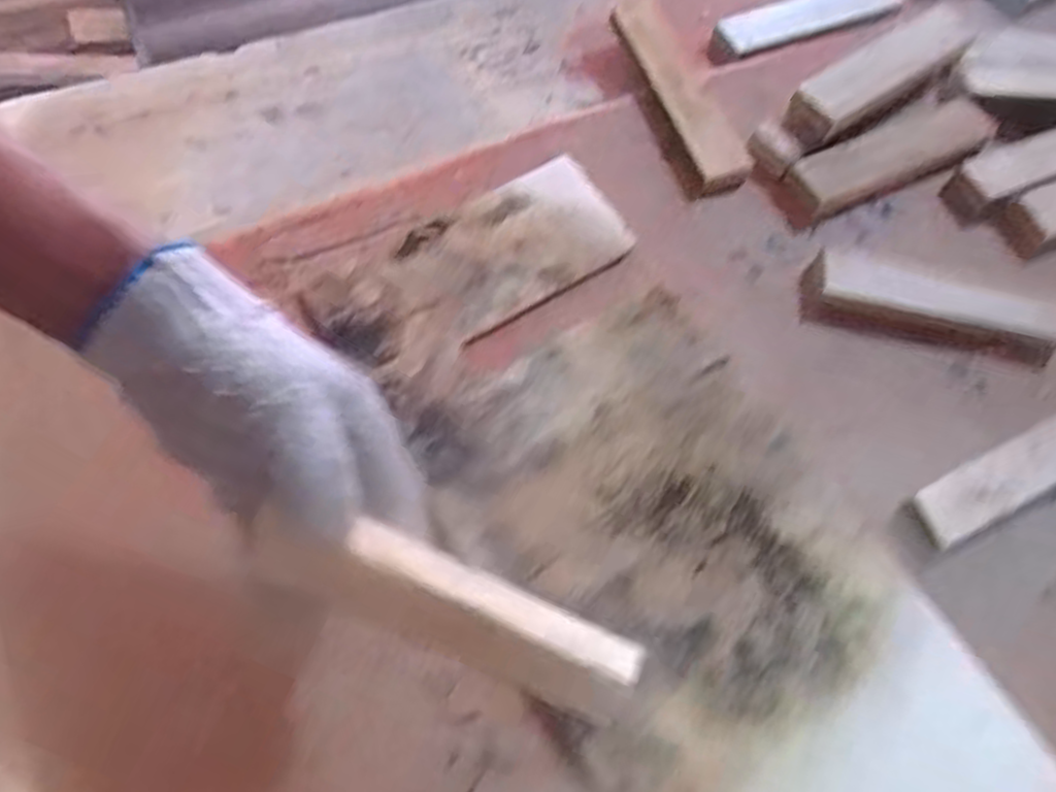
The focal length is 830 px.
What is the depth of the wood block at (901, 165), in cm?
55.8
